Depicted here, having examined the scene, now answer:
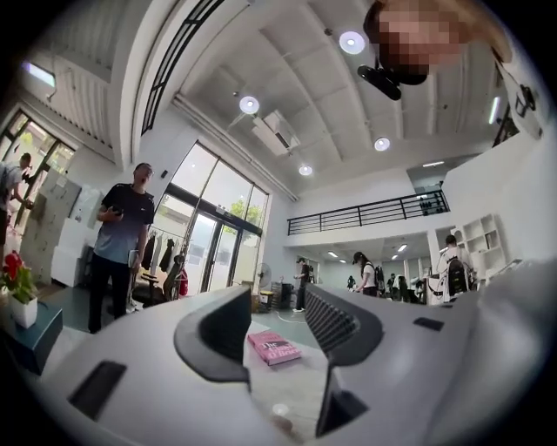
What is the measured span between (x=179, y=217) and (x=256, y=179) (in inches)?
111.14

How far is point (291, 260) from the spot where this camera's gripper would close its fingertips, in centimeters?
557.1

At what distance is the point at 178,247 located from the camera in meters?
2.524

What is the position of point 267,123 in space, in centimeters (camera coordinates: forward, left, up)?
(322.8, 29.5, 285.1)

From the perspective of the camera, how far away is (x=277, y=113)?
296.6 cm

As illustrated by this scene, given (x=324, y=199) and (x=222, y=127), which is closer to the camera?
(x=222, y=127)

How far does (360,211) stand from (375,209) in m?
0.485

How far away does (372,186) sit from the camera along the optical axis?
3906 millimetres

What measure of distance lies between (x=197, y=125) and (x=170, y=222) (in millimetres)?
2835

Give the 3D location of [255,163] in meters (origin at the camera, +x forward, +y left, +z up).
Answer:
(4.203, 0.762, 2.026)

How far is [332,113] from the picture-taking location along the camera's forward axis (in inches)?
130.72

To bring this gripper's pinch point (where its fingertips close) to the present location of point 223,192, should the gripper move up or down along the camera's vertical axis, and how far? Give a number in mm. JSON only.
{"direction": "up", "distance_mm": 984}

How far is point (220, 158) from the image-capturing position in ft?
12.214

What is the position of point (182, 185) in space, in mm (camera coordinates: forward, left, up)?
(2765, 2354, 936)

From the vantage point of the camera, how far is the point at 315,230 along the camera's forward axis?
4796 millimetres

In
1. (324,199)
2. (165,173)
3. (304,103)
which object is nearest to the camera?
(165,173)

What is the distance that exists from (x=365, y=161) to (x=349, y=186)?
129.1 centimetres

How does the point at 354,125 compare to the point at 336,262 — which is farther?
the point at 336,262

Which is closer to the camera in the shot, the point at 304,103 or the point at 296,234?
the point at 304,103

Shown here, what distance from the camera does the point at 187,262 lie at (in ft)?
8.854

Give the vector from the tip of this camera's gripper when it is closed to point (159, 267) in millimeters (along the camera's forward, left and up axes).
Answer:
(1839, 2273, -807)

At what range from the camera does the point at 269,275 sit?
4.050 m

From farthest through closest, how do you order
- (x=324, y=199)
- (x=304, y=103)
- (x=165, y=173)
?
(x=324, y=199) → (x=304, y=103) → (x=165, y=173)

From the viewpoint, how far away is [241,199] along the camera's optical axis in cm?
426.7

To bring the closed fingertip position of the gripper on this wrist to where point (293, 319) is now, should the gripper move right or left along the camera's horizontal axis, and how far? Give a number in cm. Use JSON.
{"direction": "right", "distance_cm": 37.9}

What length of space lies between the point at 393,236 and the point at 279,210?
403.1 centimetres

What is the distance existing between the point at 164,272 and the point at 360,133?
6726mm
